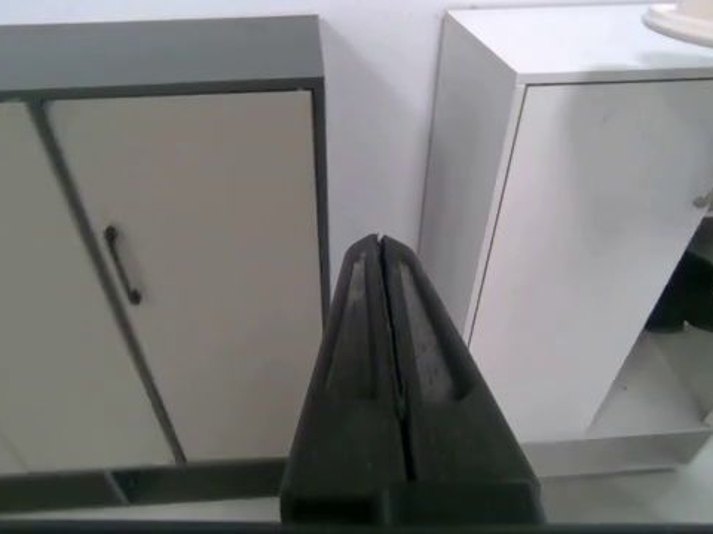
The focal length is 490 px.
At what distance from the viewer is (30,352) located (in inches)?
22.67

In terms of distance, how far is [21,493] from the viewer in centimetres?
77.0

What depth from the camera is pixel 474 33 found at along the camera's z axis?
1.729 ft

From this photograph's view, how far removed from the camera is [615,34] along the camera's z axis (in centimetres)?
51.5

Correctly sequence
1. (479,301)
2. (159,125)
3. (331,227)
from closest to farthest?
(159,125), (479,301), (331,227)

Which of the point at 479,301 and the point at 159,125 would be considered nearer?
the point at 159,125

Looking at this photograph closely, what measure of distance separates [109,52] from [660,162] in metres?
0.561

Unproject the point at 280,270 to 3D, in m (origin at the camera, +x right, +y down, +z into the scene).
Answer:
(-0.085, 0.004, 0.538)

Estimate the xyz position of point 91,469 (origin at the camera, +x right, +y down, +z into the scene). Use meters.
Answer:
(-0.415, 0.318, 0.735)

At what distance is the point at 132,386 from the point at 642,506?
0.866 meters

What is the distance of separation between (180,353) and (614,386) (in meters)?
0.741

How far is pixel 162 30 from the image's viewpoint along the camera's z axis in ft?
1.811

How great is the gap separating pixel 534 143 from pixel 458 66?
180 mm

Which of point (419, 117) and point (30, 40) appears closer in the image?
point (30, 40)

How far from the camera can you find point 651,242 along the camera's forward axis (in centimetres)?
54.9

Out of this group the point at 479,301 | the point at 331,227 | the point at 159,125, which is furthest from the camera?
the point at 331,227

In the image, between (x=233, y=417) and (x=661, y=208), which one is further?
(x=233, y=417)

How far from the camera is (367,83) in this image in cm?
67.0

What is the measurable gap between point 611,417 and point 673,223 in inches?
16.99

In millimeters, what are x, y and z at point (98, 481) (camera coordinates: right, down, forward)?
(-424, 353, 771)

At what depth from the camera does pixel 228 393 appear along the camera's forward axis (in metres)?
0.660

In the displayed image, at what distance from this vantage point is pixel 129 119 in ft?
1.388

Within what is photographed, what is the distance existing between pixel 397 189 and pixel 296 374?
0.331 m
